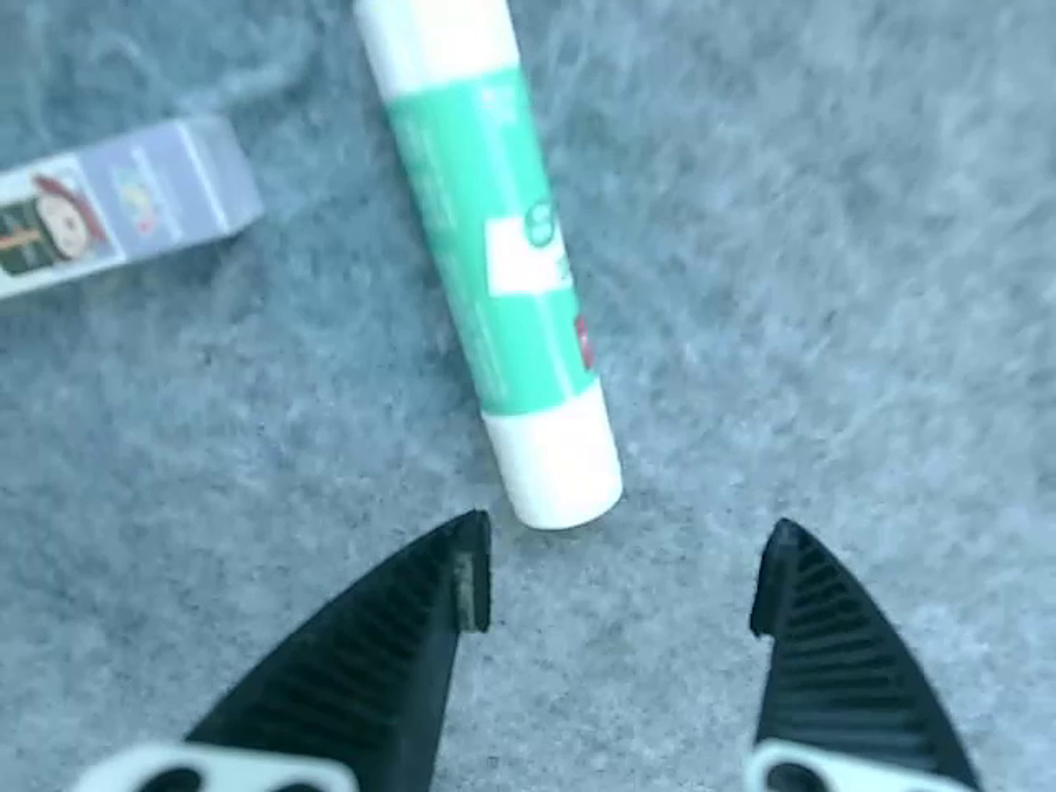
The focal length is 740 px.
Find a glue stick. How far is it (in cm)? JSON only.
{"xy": [487, 248], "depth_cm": 10.7}
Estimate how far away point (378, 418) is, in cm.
13.5
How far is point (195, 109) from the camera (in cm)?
11.3
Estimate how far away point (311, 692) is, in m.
0.087
